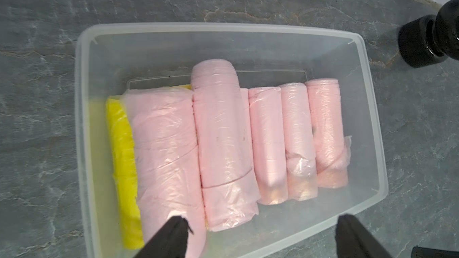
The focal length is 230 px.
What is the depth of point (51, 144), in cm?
22.4
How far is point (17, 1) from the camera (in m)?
0.23
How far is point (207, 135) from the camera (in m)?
0.20
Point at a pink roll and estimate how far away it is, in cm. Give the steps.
Position in the image: (159, 109)
Edges: (137, 180), (199, 174)
Apparent size = √((199 - 137)² + (180 - 174)²) = 62 px
True size ≈ 4.9 cm
Depth = focal length × true size / apparent size = 230 × 4.9 / 62 = 18.2 cm
